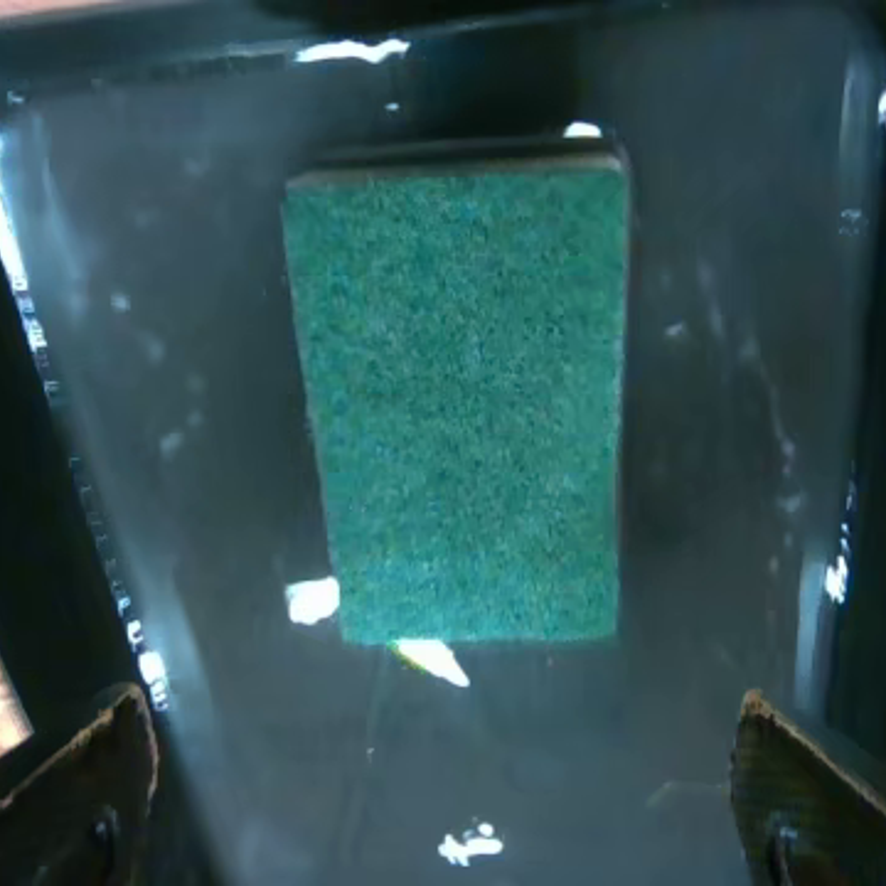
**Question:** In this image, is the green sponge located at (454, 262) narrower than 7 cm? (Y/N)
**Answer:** Y

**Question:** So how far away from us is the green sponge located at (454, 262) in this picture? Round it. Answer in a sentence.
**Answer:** I'd say 13 cm.

